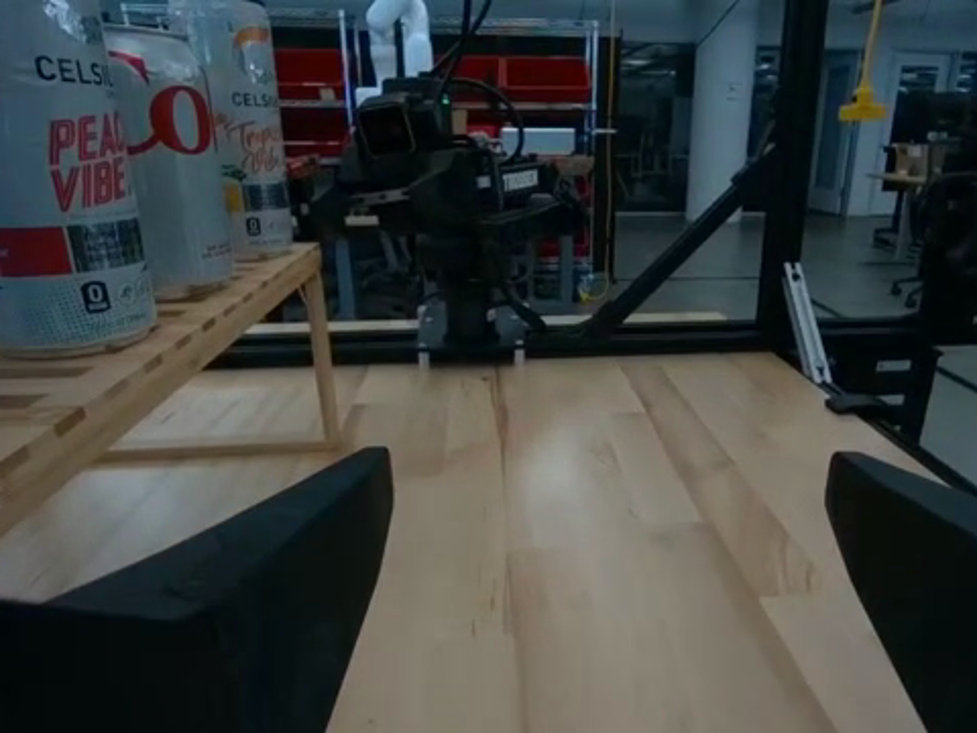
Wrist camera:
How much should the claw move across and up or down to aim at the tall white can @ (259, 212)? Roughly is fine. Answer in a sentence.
Translate 21 centimetres left and 1 centimetre up.
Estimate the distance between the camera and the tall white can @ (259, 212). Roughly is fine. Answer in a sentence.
It's about 42 centimetres away.
